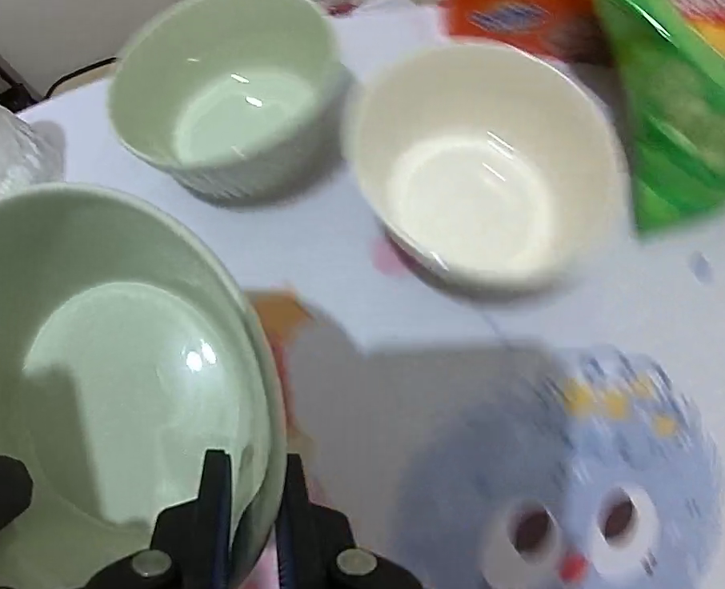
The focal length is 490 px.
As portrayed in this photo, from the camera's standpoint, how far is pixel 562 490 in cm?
20.0

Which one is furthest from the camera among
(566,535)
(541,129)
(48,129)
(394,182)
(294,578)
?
(48,129)

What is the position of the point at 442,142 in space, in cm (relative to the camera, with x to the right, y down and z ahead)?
(4.5, -8.0, 25.2)

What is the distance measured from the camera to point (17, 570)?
0.100 metres

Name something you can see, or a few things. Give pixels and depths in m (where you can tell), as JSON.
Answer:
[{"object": "green chips bag", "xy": [678, 33]}, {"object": "green ribbed bowl", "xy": [222, 97], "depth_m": 0.274}, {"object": "tablecloth", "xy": [550, 481], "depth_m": 0.202}, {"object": "cream bowl", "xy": [486, 169], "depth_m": 0.248}, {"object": "orange box", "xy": [502, 1], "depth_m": 0.227}]

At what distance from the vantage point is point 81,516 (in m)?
0.132

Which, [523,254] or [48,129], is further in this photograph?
[48,129]

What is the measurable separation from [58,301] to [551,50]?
11.46 inches

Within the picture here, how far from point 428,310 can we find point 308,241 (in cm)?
6.8

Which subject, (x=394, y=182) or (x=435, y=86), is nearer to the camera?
(x=435, y=86)

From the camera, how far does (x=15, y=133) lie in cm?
23.0

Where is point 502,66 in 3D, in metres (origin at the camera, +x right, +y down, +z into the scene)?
(0.069, -0.104, 0.205)

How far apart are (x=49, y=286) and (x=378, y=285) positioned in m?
0.146

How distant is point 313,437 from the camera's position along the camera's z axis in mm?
215

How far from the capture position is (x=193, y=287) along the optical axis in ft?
0.437

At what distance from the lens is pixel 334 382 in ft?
0.727

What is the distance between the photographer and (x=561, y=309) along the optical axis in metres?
0.224

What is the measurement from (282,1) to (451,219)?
0.462ft
